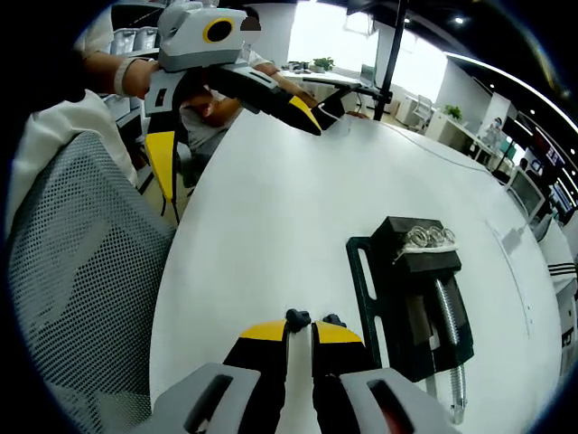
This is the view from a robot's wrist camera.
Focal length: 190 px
depth gap pixel column 442, row 173 vs pixel column 140, row 265 - 22 centimeters
pixel column 255, row 130 depth from viewpoint - 36 centimeters
camera depth of pixel column 167, row 352 - 11 centimeters
estimated 3D distance, pixel column 437, row 290 to pixel column 442, row 173 - 39 centimeters
pixel column 437, row 290 distance to camera - 13 centimeters
farther-by pixel column 386, row 180 vs pixel column 308, row 110 - 12 centimeters
est. distance pixel column 140, row 265 to pixel column 386, row 180 - 36 centimeters
